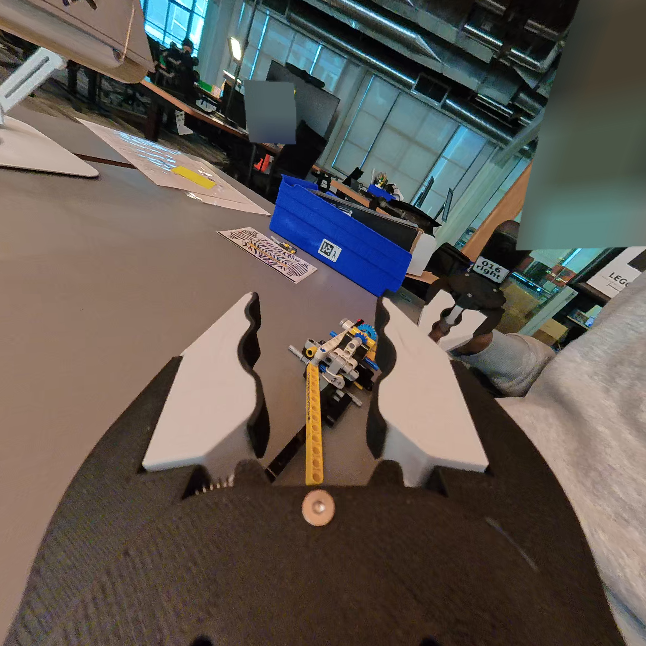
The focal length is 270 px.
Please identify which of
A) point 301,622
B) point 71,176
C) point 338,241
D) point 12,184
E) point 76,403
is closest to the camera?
point 301,622

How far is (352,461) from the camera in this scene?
0.20 m

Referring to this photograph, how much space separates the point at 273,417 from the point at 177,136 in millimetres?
5625

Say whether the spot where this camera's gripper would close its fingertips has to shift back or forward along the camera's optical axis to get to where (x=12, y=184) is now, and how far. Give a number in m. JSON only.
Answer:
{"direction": "forward", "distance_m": 0.113}

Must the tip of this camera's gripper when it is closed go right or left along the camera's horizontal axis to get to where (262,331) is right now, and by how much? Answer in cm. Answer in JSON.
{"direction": "left", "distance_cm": 6.1}

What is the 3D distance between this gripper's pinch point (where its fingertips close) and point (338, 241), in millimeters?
385

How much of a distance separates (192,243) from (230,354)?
0.31 m

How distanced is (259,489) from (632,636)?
257 mm

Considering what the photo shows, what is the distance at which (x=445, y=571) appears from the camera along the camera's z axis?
43 mm

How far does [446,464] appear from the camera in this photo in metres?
0.06

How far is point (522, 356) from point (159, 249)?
48.4 cm

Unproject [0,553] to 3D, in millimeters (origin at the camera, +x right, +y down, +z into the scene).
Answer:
(-115, 82, 97)

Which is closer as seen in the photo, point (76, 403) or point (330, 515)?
point (330, 515)

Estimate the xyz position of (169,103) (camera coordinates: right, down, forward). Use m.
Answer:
(-1.063, -1.523, 1.880)

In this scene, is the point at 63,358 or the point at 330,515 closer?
the point at 330,515

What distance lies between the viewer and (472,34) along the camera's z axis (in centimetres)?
329.2

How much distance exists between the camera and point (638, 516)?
0.17m

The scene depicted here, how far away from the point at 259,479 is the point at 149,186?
0.51 m

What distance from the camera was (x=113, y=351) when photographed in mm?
178

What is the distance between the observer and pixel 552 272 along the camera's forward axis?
185.05 inches

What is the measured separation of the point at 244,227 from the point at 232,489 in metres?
0.49

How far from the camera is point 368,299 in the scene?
496mm

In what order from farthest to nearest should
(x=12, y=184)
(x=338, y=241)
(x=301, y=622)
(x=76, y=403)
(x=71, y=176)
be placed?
(x=338, y=241), (x=71, y=176), (x=12, y=184), (x=76, y=403), (x=301, y=622)

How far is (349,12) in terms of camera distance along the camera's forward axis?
4.14 metres

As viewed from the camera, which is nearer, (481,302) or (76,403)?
(76,403)

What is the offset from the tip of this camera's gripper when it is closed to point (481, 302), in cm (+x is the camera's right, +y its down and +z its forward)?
(19.7, -1.1, 18.4)

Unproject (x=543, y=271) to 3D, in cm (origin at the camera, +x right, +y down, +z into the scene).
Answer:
(390.7, -92.1, 480.2)
